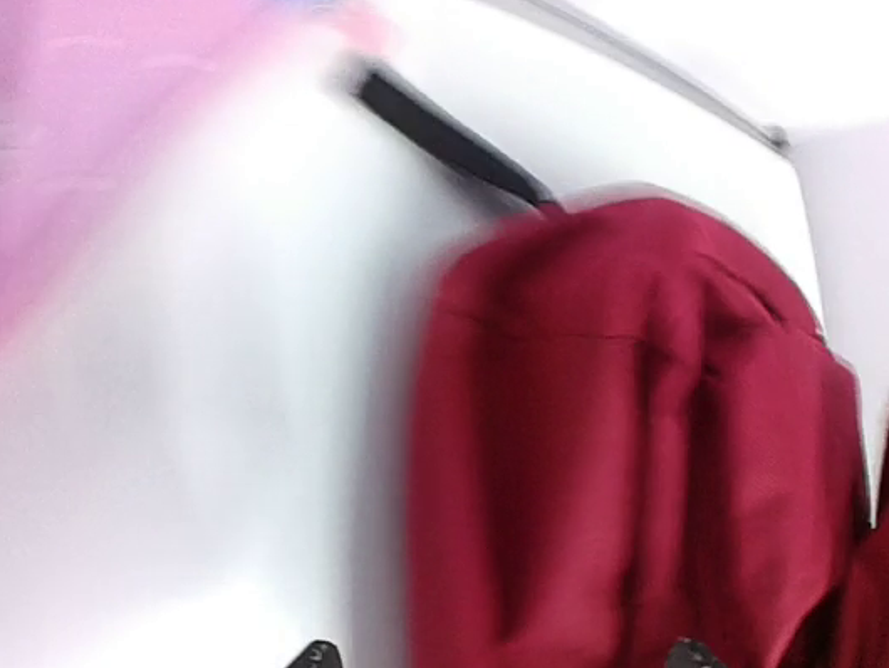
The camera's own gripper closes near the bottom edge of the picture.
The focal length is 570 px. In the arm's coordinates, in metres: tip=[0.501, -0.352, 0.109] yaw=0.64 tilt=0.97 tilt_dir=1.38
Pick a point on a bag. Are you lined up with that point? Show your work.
Bag: pixel (636, 470)
Spot straight below the gripper: (284, 577)
Error right in the image ≈ 0.080 m
Error up in the image ≈ 0.034 m
Image right, in the arm's axes = (cos(yaw), sin(yaw)) = (cos(0.64), sin(0.64)) = (0.802, 0.597)
Image up, in the arm's axes = (-sin(yaw), cos(yaw)) = (-0.597, 0.802)
Move = error right × image right + error up × image up = 0.080 × (0.802, 0.597) + 0.034 × (-0.597, 0.802) = (0.044, 0.075) m
Target = tip + move = (0.501, -0.352) + (0.044, 0.075) = (0.545, -0.277) m
Distance to move = √(0.044² + 0.075²) = 0.087 m
Lined up (within 0.02 m)? 0.087 ≥ 0.02, so no
